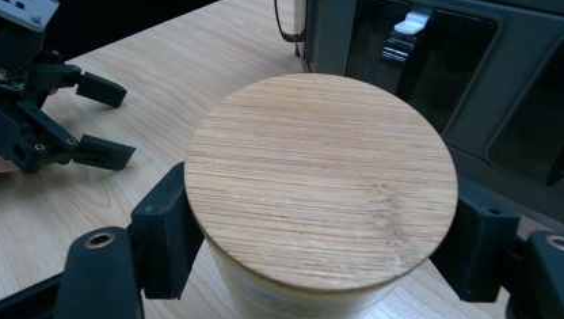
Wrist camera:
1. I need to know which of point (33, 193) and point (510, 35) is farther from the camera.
Point (33, 193).
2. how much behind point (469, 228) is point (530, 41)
8.0cm.
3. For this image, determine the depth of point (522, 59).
15.1cm.
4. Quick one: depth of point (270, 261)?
4.9cm.
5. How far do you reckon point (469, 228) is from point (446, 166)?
1.6cm.
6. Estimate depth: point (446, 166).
6.3cm.
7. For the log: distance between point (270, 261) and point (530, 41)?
17.5cm.
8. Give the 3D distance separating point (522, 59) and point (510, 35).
1.4cm.
